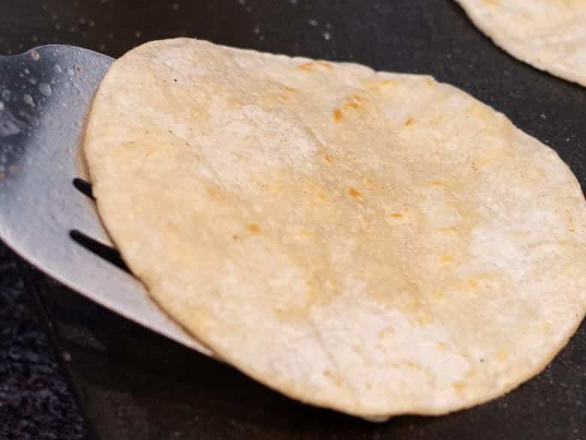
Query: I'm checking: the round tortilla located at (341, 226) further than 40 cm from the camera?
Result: yes
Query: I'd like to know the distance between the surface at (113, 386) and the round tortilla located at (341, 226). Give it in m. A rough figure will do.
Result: approx. 0.08 m
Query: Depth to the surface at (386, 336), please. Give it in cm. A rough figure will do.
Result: approx. 55 cm
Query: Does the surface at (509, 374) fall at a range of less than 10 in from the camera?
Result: no
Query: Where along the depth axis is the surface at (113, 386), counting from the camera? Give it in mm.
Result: approx. 552 mm
